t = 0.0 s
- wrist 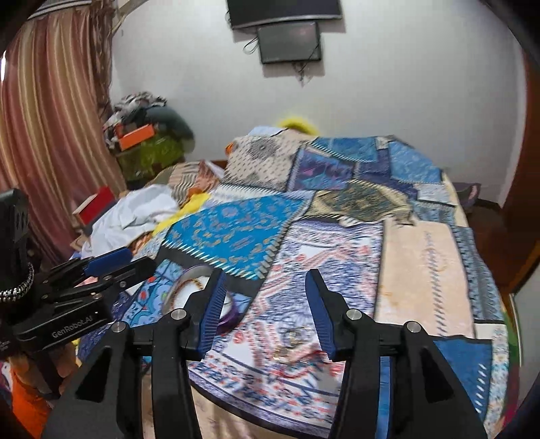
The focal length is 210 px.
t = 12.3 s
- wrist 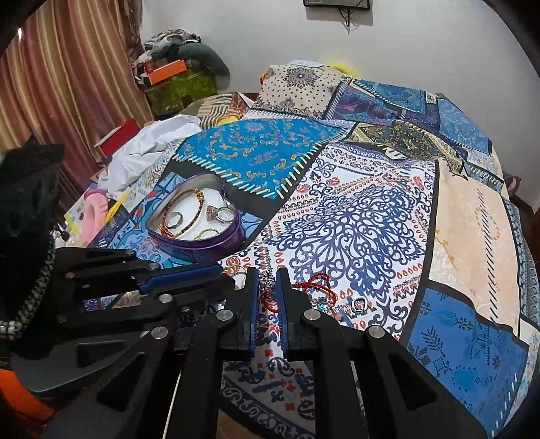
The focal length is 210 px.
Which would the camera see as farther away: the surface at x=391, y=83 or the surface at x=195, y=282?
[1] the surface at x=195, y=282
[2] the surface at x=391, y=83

2

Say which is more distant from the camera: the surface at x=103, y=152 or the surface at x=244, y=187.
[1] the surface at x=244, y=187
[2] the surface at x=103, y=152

2

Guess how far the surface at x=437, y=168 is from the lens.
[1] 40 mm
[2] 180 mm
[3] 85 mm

2

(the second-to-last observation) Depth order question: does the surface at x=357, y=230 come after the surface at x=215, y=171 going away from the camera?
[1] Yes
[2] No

2

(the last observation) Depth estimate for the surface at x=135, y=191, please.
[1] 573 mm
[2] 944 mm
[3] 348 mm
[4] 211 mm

3

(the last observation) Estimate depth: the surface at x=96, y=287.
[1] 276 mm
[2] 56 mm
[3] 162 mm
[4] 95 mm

4

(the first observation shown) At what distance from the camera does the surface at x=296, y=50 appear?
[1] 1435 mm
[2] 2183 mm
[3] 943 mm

3

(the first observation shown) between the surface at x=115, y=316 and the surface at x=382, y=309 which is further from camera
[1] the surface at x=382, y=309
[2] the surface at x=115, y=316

2

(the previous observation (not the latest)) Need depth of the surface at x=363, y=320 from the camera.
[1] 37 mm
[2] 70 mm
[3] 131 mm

2

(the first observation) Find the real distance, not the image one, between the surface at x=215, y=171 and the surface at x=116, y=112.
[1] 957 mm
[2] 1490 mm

2

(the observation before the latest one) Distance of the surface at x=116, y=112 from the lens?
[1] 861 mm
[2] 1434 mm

2

